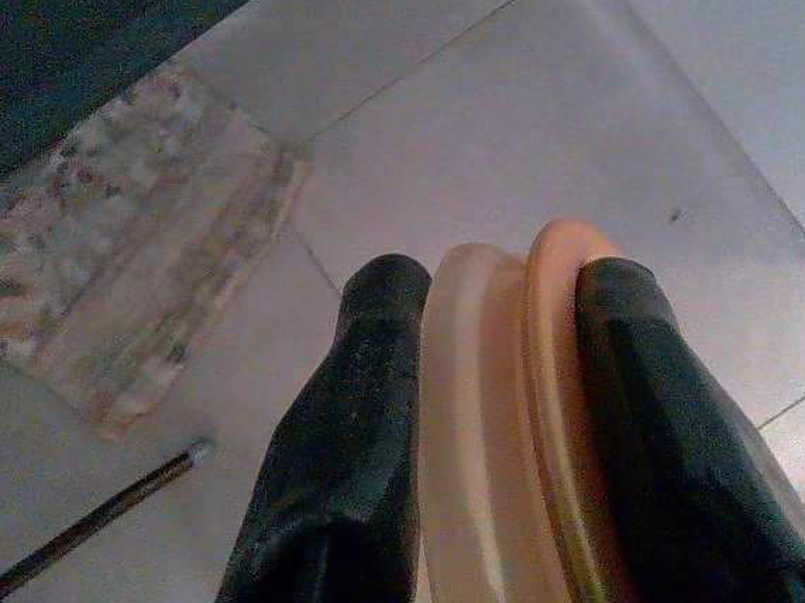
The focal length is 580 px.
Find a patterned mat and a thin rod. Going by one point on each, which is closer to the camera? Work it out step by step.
Patterned mat: pixel (128, 266), depth ≈ 71.3 cm
Thin rod: pixel (100, 520), depth ≈ 61.1 cm
Compare the depths: 61.1 < 71.3
Answer: thin rod
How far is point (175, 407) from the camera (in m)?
0.701
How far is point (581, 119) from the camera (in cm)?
69.1
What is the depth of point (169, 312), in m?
0.705
